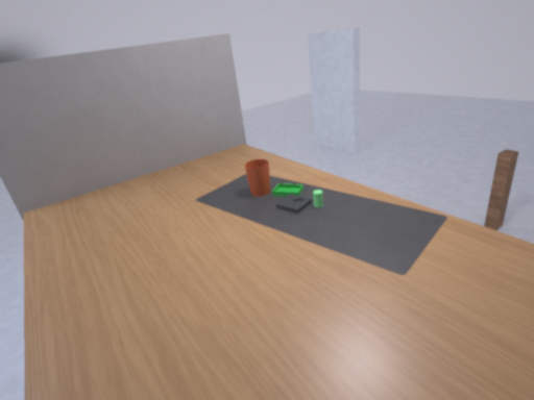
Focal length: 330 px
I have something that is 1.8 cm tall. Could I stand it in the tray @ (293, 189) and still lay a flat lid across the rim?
No.

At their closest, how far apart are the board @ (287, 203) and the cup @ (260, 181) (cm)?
8.2 cm.

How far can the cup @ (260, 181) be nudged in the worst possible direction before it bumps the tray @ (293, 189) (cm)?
1.6 cm.

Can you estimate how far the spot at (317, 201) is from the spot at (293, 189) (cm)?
15.1 cm.

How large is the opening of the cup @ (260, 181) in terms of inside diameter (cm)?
7.4 cm.

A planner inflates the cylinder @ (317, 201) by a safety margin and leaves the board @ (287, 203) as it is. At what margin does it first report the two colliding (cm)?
1.3 cm.

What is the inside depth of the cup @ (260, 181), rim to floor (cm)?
9.9 cm.

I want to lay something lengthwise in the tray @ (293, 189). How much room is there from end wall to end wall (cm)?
7.9 cm.

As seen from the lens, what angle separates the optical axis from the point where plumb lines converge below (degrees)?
64°.

